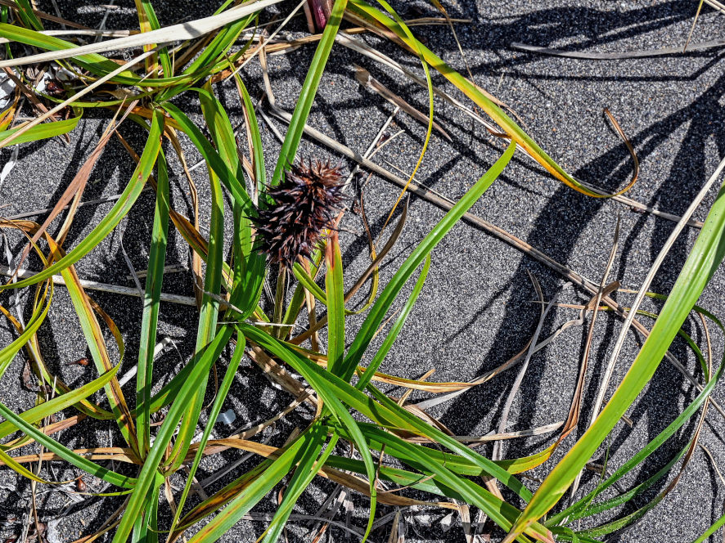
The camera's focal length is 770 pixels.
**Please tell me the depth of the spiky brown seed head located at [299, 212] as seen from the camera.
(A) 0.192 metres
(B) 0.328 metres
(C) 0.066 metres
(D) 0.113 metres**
B

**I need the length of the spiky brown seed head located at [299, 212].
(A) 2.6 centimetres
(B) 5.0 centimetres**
B

